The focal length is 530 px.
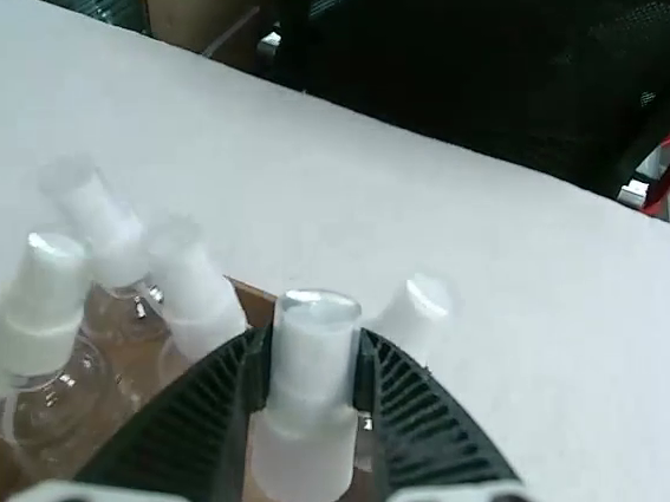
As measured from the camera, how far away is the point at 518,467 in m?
0.272

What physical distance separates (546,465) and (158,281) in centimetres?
22.7

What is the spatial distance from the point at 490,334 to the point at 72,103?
0.351m

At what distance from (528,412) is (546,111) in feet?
1.165

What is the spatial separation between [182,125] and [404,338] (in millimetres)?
322

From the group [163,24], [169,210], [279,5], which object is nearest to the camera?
[169,210]

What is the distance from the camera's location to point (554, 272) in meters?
0.364

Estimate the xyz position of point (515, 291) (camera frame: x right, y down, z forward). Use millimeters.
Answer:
(118, 26, 349)

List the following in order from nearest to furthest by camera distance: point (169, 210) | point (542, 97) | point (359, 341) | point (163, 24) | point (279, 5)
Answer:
point (359, 341), point (169, 210), point (542, 97), point (279, 5), point (163, 24)

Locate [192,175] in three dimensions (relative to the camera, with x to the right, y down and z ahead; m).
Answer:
(-0.102, -0.054, 0.379)

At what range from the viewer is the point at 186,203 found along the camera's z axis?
1.185 feet

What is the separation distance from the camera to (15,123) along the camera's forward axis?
0.390 meters

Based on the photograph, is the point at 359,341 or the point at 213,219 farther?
the point at 213,219

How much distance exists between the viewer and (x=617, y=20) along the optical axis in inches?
17.12

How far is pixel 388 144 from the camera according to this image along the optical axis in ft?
1.413

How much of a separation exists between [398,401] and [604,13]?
0.445 metres

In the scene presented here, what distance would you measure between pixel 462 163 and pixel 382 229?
0.106 meters

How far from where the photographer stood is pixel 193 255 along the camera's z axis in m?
0.146

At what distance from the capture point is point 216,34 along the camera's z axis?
1.293 m

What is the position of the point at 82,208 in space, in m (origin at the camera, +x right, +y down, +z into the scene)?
(-0.075, -0.013, 0.159)

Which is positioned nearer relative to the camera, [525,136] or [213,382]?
[213,382]

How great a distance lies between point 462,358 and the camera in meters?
0.310

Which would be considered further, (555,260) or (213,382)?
(555,260)
